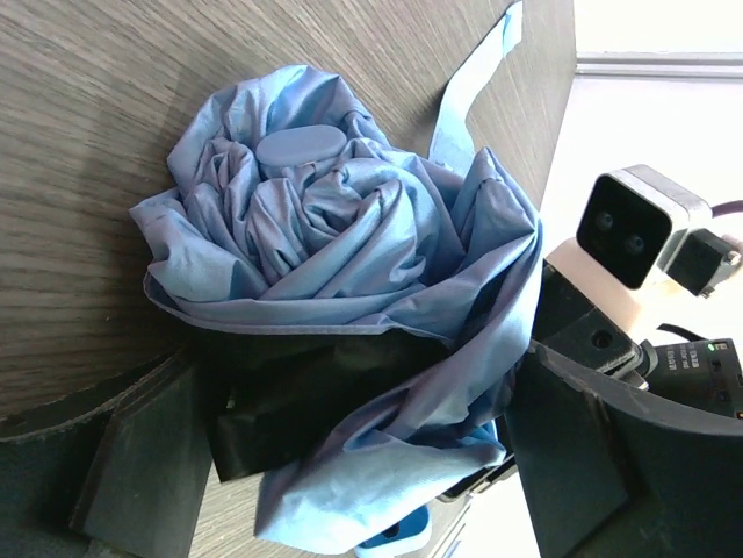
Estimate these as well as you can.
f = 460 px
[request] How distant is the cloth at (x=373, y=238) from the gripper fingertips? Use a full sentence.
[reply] From the fingertips, the distance to the cloth at (x=373, y=238) comes to 52 millimetres.
